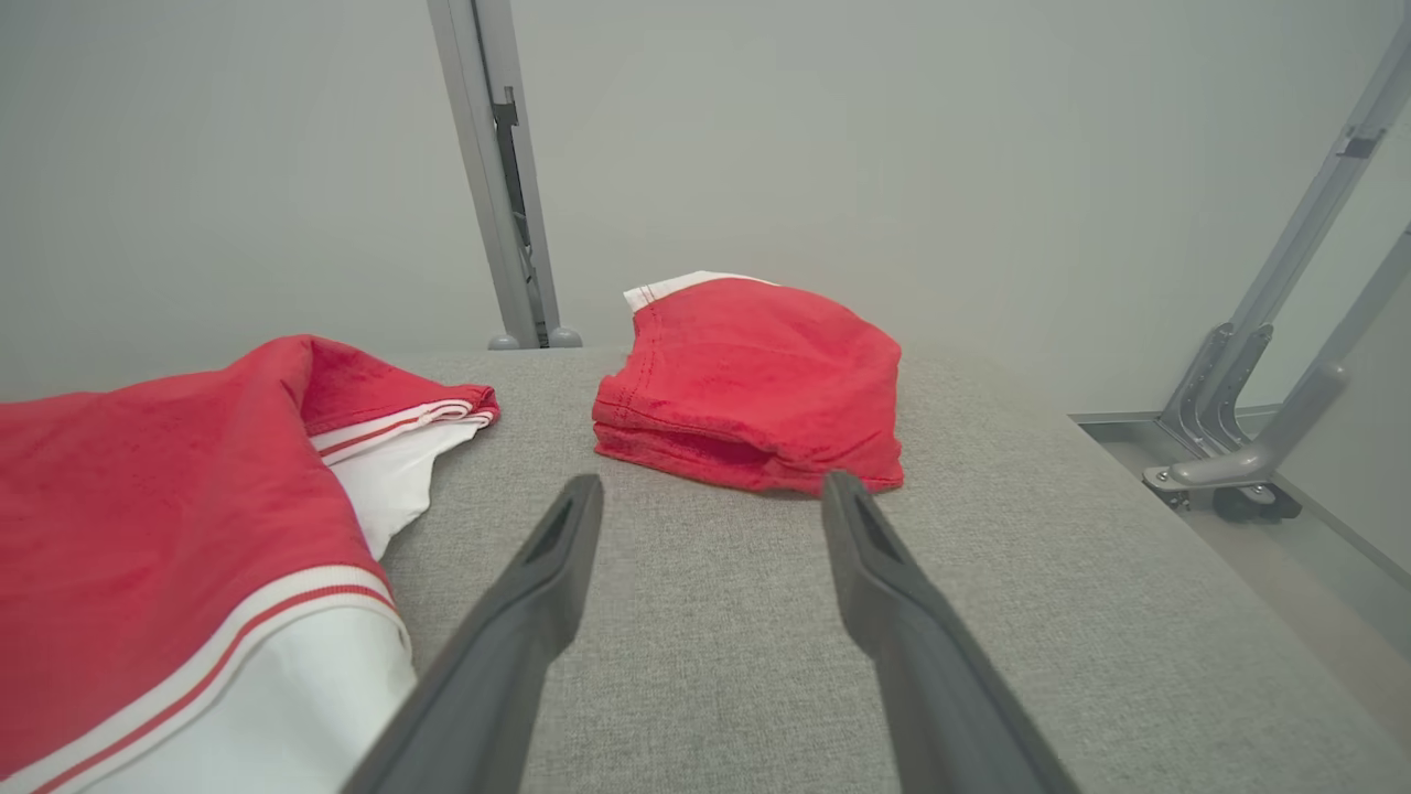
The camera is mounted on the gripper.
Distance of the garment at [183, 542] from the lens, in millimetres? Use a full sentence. The garment at [183, 542] is at a depth of 185 millimetres.
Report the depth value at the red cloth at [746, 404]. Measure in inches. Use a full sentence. The range from the camera to the red cloth at [746, 404] is 10.5 inches.
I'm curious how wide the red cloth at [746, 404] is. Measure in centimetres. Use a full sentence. The width across the red cloth at [746, 404] works out to 14.7 centimetres.
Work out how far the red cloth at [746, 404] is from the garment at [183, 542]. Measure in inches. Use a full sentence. The estimated distance from the garment at [183, 542] to the red cloth at [746, 404] is 8.9 inches.
